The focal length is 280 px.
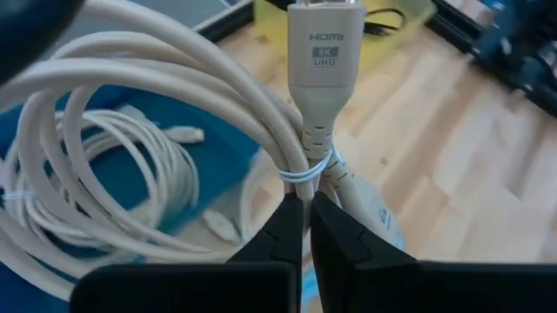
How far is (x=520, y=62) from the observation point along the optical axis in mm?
491

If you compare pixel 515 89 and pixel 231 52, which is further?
pixel 515 89

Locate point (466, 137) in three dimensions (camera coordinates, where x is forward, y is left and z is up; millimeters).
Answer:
(447, -297, 34)

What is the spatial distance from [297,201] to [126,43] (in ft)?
0.253

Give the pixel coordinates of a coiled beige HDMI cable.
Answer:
[187, 83]

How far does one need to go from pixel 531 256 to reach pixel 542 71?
1.082 ft

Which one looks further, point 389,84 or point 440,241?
point 389,84

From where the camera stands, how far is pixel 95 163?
1.044ft

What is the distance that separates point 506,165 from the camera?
43.8 centimetres

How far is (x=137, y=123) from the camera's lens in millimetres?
311

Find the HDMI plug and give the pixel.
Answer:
[324,52]

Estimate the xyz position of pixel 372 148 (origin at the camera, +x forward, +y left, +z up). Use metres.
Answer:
(0.404, -0.133, 0.016)

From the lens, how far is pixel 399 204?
1.224 feet

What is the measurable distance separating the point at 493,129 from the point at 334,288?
0.530 m

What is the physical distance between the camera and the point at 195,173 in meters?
0.332

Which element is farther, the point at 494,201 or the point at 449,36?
the point at 449,36

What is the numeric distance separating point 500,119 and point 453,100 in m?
0.089

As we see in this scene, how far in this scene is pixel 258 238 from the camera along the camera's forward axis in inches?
2.71

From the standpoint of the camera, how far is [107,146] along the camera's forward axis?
31.6 cm
